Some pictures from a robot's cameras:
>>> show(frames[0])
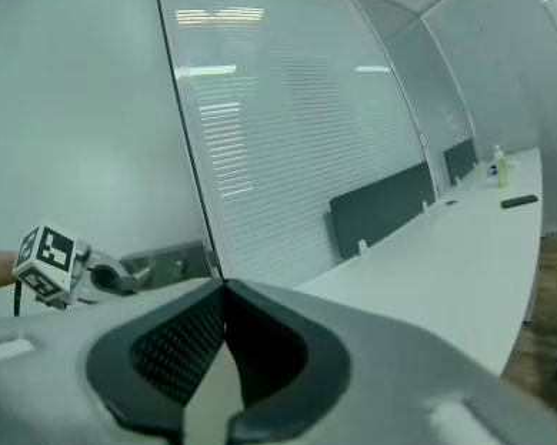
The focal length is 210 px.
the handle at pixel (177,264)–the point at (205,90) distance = 21.7 inches
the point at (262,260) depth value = 27.8 inches
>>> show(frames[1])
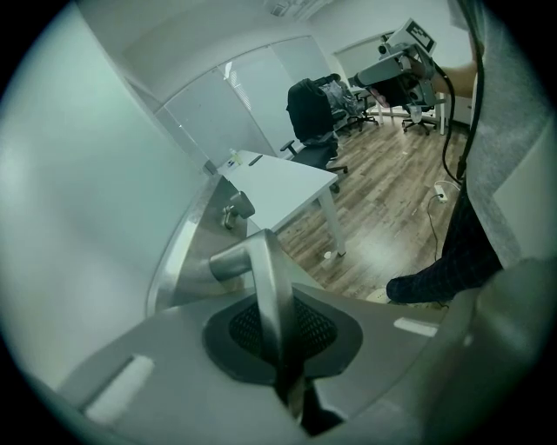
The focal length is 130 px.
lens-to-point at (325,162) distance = 46.0 inches
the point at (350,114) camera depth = 70.3 inches
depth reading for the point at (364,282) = 29.0 inches
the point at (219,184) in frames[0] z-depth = 24.6 inches
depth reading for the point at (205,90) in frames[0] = 22.8 inches
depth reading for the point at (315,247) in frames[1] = 43.6 inches
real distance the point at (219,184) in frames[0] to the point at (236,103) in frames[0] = 11.4 inches
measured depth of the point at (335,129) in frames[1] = 81.3 inches
